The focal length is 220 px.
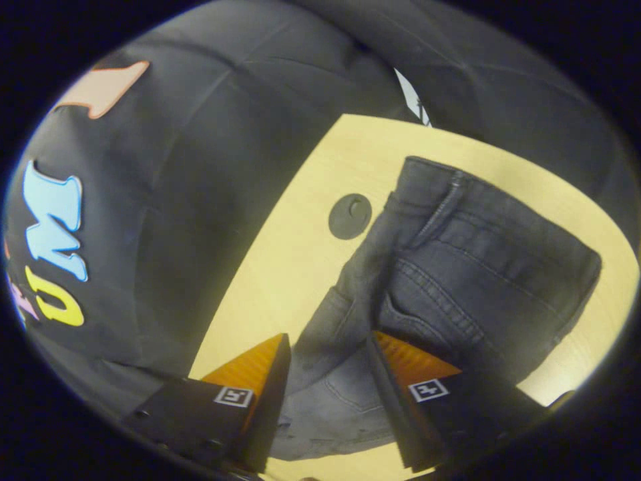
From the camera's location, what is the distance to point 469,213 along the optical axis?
0.131 m

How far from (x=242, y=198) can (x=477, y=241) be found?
1.511ft

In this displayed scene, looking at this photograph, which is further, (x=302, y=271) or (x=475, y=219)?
(x=302, y=271)

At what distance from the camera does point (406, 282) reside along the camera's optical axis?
0.515ft

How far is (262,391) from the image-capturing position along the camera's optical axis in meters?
0.069

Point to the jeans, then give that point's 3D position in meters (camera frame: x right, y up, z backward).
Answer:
[430, 280], at (0.081, -0.033, -0.141)

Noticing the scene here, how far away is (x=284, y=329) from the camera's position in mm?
253

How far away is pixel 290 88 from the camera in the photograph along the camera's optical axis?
315 mm

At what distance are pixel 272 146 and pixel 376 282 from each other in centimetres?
38.1

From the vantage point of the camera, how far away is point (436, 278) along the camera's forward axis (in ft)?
0.454

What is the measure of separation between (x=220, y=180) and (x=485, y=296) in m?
0.484

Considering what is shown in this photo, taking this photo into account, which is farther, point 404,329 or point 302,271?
point 302,271

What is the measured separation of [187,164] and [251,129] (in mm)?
151

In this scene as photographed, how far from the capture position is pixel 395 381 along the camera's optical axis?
75 mm

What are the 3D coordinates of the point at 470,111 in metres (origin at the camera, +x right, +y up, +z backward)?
(0.293, 0.296, -0.268)

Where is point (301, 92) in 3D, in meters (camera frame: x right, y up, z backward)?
(-0.040, 0.334, -0.329)

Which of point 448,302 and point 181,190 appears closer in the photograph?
point 448,302

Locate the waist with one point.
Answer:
(497, 220)

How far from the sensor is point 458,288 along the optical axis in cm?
12.5
